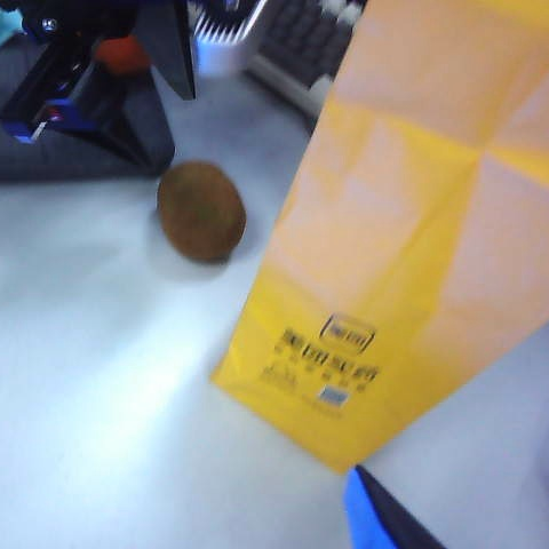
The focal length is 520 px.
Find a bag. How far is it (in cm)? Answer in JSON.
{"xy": [420, 228], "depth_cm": 17.1}
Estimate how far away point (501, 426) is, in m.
0.34
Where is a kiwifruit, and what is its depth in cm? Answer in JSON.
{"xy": [200, 211], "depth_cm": 34.0}
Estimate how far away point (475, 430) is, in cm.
33.9
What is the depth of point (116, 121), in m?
0.27
